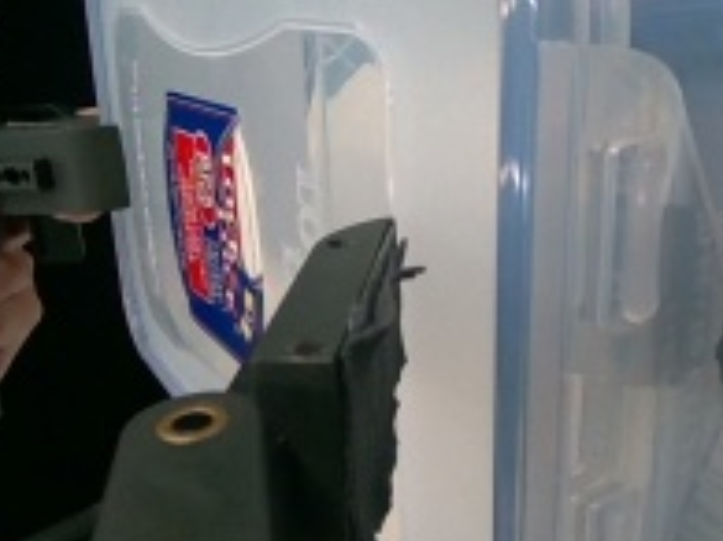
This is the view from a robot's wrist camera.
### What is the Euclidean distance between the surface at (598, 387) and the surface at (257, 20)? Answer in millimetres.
116 millimetres.

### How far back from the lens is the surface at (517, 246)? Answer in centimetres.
8.4 centimetres.

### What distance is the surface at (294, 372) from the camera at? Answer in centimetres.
7.0 centimetres.

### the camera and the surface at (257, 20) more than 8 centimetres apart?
Yes.

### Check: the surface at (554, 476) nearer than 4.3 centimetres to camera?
No.

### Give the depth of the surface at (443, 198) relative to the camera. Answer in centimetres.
10.0 centimetres.

